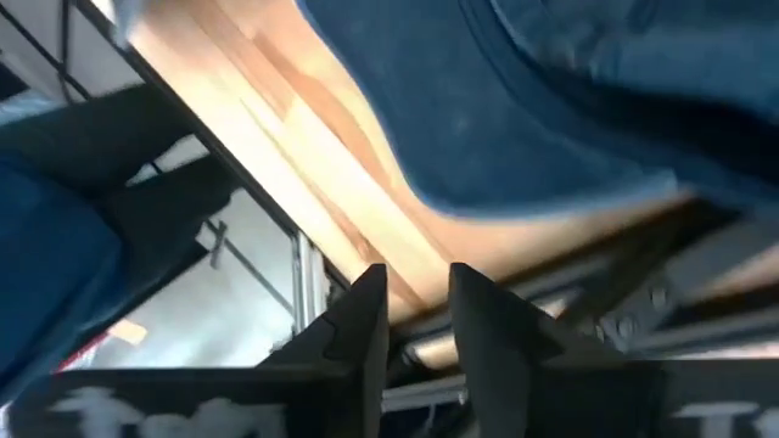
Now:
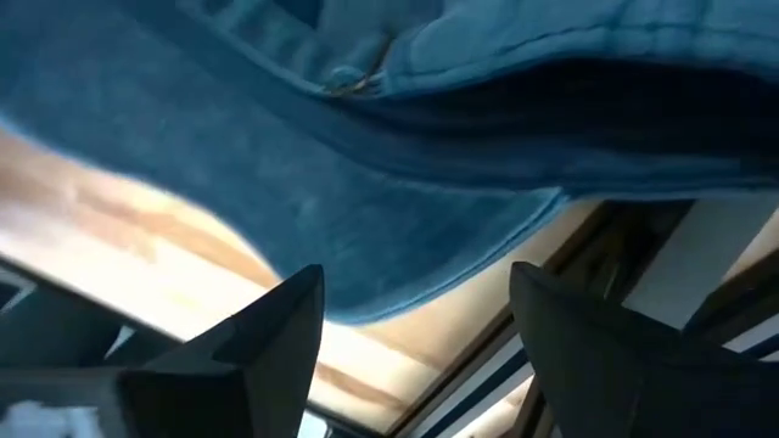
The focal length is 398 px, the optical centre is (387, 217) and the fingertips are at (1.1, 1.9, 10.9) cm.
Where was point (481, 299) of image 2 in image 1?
[532, 243]
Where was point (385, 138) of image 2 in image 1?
[557, 101]
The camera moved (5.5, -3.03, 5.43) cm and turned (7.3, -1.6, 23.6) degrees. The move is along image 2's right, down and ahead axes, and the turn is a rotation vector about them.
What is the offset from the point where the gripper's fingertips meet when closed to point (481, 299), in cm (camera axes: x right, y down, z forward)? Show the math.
Match in image 1: (532, 243)
Lens distortion: small
With the camera's turn undone = (532, 243) rotated by (-7.3, 1.6, -23.6) degrees = (554, 230)
Parallax in x = 554 - 481 = 73 px
Pixels from centre = 554 - 387 = 167 px
Depth = (focal length * move right - pixels from centre * move ahead) / parallax = (398 * 5.5 - 167 * 5.43) / 73 = (2189 - 906.81) / 73 = 1282.19 / 73 = 17.6 cm
Right of the camera = (x - centre x) * depth / focal length = (481 - 387) * 17.6 / 398 = 4.2 cm
Down from the camera = (y - centre y) * depth / focal length = (299 - 217) * 17.6 / 398 = 3.6 cm
Offset = (right, down, depth) - fingertips = (4.2, 3.6, 17.6) - (1.1, 1.9, 10.9) = (3.1, 1.7, 6.7) cm
Between the fingers? no
